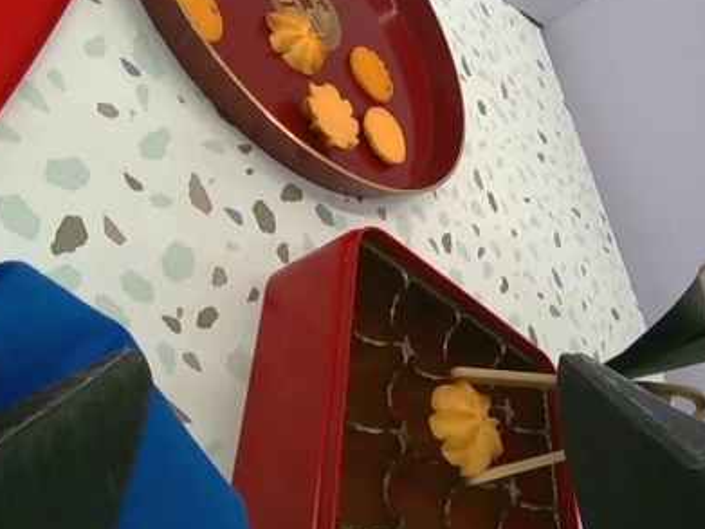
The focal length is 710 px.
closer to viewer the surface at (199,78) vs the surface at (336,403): The surface at (336,403)
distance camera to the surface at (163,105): 34.4 centimeters
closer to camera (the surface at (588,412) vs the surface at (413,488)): The surface at (588,412)
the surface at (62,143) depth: 29.3 centimeters
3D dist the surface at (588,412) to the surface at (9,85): 25.3 centimeters
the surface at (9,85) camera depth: 27.8 centimeters
